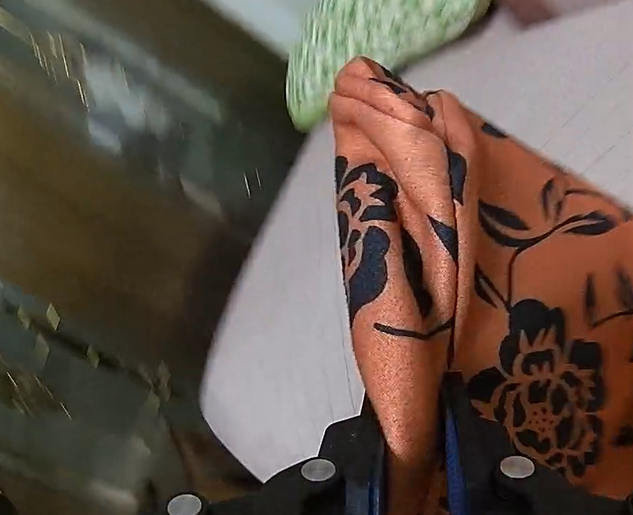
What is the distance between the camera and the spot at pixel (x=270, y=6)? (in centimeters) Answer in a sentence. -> The distance from the camera to the spot at pixel (x=270, y=6) is 120.9cm.
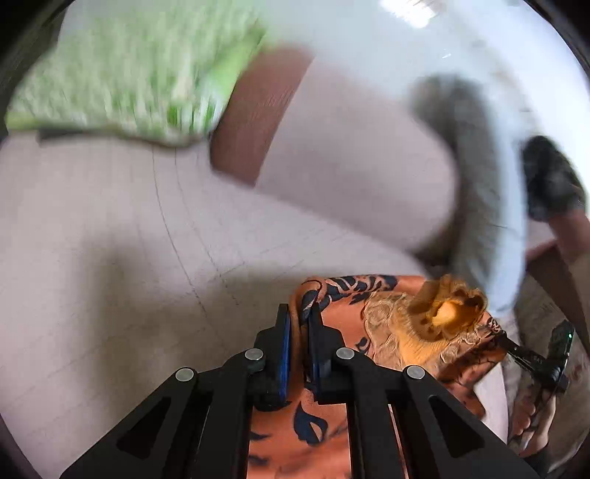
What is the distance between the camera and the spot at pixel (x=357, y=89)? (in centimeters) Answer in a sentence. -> The distance from the camera to the spot at pixel (x=357, y=89) is 20.8cm.
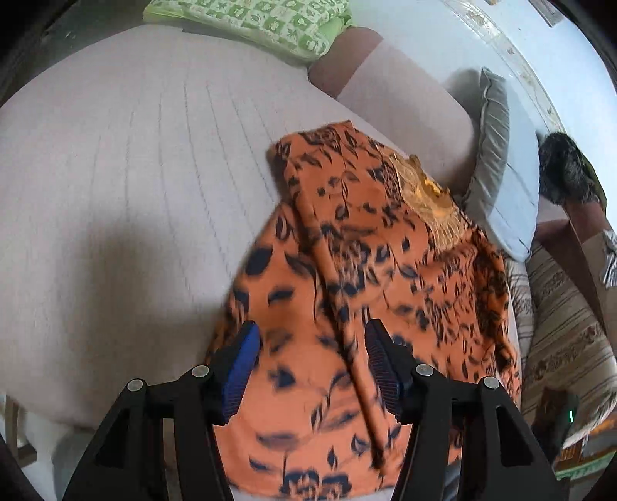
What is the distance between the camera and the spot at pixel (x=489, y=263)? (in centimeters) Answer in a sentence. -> The distance from the camera to the spot at pixel (x=489, y=263) is 39.2cm.
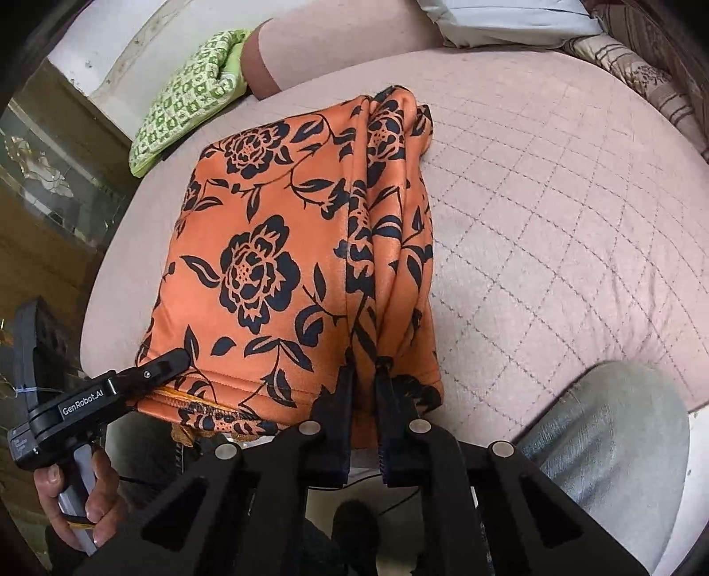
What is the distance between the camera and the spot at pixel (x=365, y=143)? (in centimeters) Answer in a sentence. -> The distance from the camera to the spot at pixel (x=365, y=143) is 15.1cm.
